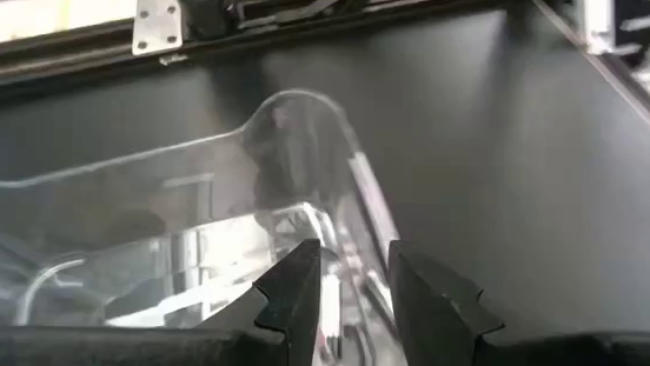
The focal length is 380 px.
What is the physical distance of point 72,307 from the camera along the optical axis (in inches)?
10.55

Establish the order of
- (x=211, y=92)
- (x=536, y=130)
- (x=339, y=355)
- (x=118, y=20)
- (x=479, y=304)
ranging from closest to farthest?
1. (x=479, y=304)
2. (x=339, y=355)
3. (x=536, y=130)
4. (x=211, y=92)
5. (x=118, y=20)

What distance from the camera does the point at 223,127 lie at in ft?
1.199

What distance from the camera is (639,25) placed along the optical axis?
0.556 m

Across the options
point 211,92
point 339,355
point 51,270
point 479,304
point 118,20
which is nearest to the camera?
point 479,304

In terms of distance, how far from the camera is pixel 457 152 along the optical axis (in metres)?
0.336

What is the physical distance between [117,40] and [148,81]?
8.1cm

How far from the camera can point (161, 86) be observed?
402 millimetres

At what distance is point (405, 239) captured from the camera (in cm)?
28.9

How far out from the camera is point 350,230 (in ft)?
0.962

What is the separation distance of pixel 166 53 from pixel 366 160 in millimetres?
254

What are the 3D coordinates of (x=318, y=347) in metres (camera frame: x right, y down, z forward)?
(-0.004, 0.107, 0.244)

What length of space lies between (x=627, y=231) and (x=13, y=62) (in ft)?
2.055

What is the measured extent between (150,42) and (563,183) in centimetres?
42.3

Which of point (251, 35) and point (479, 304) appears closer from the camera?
point (479, 304)

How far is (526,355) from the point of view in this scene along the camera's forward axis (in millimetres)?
47

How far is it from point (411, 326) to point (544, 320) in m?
0.216

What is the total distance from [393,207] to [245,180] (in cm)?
11.9

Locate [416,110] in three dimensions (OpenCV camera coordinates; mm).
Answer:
(87, -70, 366)

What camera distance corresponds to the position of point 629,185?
309 mm

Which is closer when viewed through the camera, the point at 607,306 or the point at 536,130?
the point at 607,306

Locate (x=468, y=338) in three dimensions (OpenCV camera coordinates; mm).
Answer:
(23, 25, 61)

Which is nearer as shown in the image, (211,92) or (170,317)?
(170,317)
